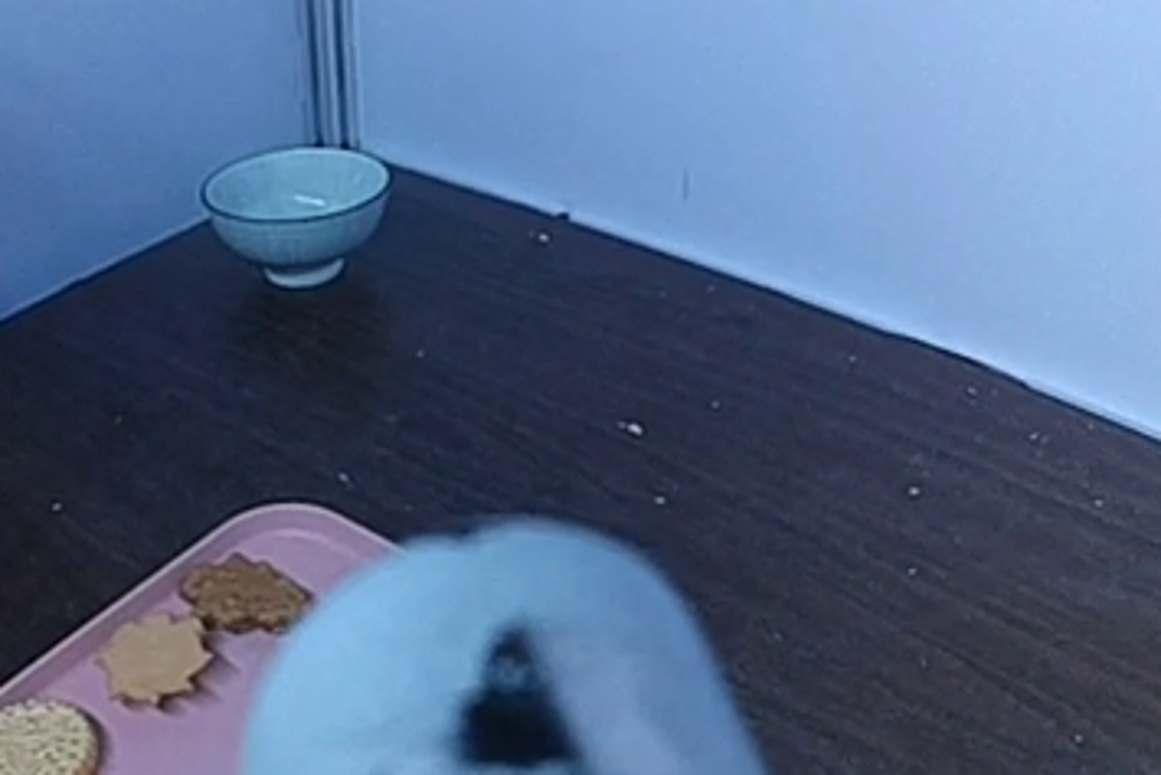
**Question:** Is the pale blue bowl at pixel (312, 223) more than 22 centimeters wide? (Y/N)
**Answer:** N

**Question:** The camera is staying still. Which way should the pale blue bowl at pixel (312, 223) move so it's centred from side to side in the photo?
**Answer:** right

